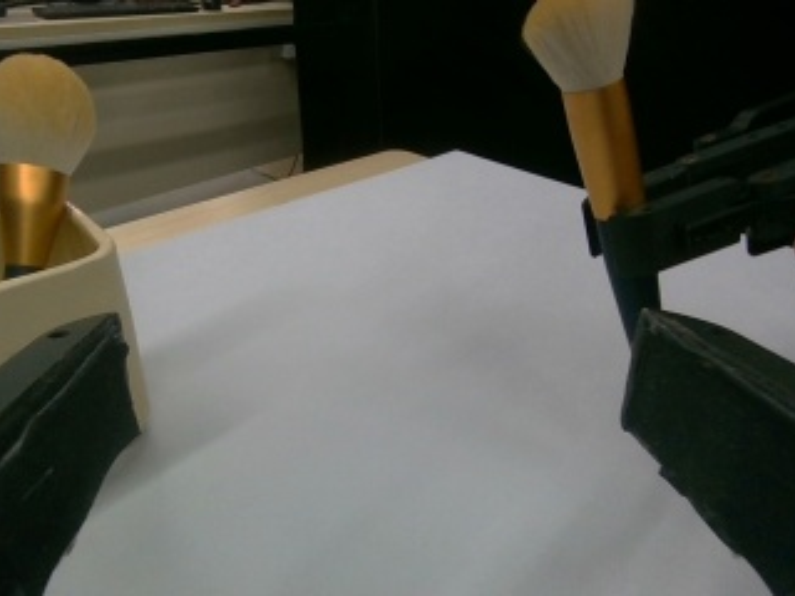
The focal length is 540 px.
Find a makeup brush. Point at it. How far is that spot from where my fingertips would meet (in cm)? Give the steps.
Where the fingertips would meet: at (369, 334), depth ~ 11.4 cm
Makeup brush: at (36, 100), depth ~ 23.2 cm
Forward = object depth - fingertip depth = 23.2 - 11.4 = 11.8 cm
Right of the fingertips ~ -13.5 cm
Down from the fingertips ~ -9.3 cm
Total distance = sqrt(forward**2 + right**2 + down**2) = sqrt(11.8**2 + (-13.5)**2 + (-9.3)**2) = 20.2 cm
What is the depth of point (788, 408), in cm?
6.2
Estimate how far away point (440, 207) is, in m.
0.540
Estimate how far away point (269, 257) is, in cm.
44.5
